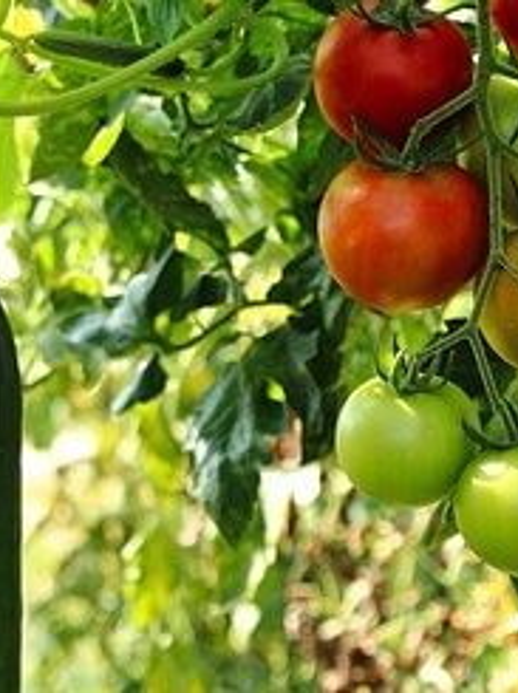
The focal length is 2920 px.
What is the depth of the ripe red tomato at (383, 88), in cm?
127.3
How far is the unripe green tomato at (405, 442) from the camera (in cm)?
125.2
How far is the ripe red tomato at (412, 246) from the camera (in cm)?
125.6
